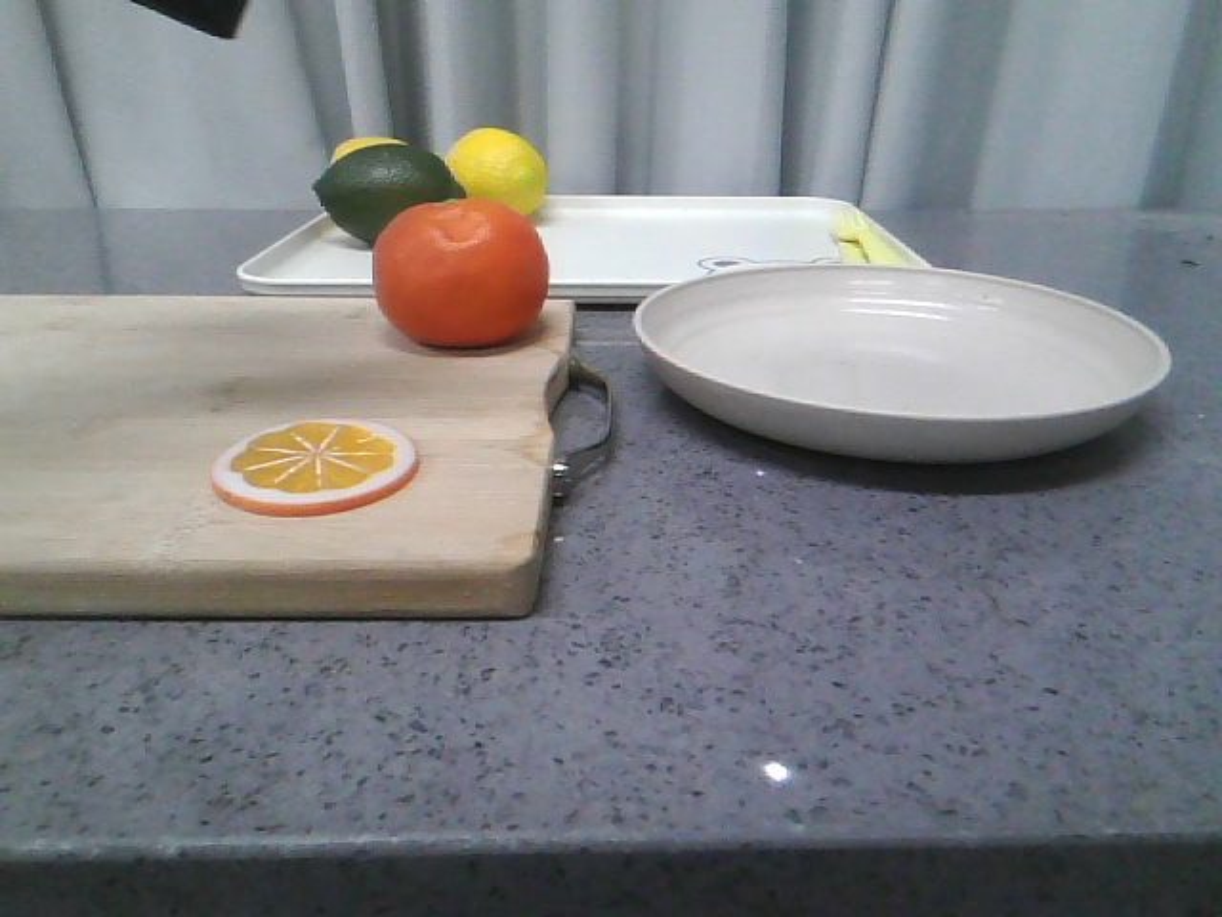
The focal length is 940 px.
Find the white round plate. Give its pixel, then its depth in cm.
(1032, 363), 39.6 cm
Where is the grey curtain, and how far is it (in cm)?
(890, 104), 73.4 cm
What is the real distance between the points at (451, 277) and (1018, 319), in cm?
25.1
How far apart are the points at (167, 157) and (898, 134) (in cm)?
58.4
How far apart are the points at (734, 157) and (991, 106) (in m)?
0.242
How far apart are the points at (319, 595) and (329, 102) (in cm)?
67.5
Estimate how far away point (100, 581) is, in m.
0.231
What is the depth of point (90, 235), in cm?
75.4
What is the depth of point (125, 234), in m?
0.768
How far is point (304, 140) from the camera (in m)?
0.738
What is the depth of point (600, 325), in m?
0.492
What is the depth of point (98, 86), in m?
0.741
